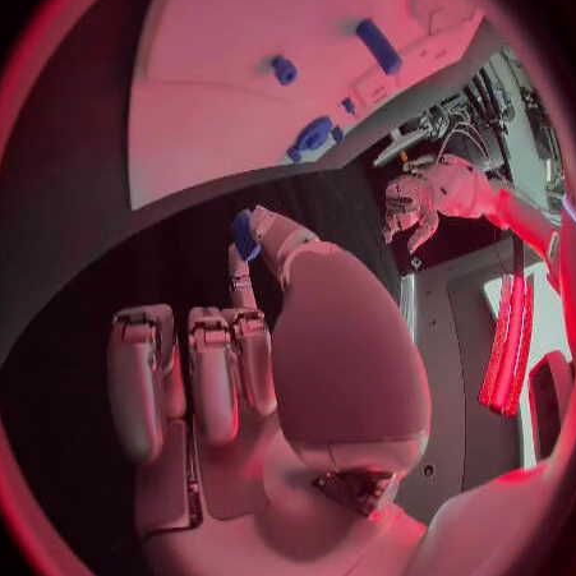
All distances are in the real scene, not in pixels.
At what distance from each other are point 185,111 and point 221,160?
0.083 metres

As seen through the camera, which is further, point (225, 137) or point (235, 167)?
point (235, 167)

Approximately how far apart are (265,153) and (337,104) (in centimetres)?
11.8

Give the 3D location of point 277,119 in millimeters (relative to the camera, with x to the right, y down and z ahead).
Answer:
(-10, -147, 153)

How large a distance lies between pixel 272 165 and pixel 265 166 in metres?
0.021

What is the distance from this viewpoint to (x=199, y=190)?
0.644 ft

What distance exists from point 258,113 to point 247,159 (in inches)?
2.94

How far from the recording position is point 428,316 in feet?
5.255

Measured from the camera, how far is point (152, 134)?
0.076m

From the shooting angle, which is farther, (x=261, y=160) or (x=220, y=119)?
(x=261, y=160)

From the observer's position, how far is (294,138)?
0.220m

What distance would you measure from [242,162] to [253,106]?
8.8 cm

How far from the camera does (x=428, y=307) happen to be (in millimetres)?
1674

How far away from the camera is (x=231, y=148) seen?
154mm

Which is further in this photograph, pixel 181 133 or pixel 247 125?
pixel 247 125

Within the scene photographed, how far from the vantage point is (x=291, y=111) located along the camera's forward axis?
0.501 feet

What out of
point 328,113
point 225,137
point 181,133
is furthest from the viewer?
point 328,113

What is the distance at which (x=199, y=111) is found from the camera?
0.087 m

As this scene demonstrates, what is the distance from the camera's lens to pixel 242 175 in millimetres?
243

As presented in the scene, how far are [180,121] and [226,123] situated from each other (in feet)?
0.138

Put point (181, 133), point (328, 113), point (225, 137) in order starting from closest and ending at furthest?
1. point (181, 133)
2. point (225, 137)
3. point (328, 113)

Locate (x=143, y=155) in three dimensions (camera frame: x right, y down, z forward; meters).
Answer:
(-0.104, -0.079, 0.084)

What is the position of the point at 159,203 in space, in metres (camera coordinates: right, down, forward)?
(-0.144, -0.077, 0.152)
